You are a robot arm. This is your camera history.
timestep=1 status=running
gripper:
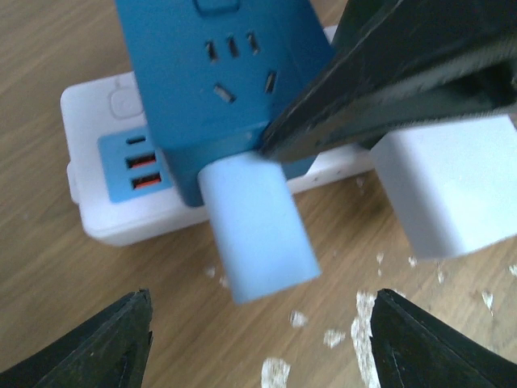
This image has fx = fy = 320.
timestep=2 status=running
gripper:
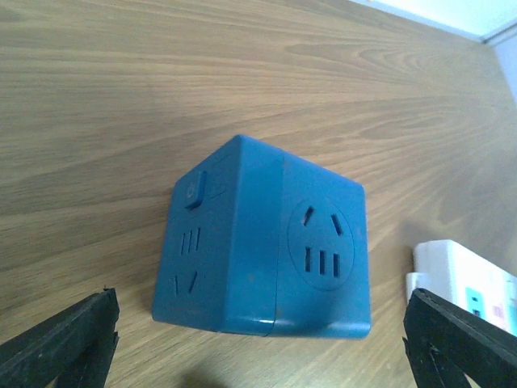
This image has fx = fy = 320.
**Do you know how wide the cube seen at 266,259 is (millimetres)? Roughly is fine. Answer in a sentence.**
To fit around the cube seen at 266,259, the fingers should spread 52 mm.

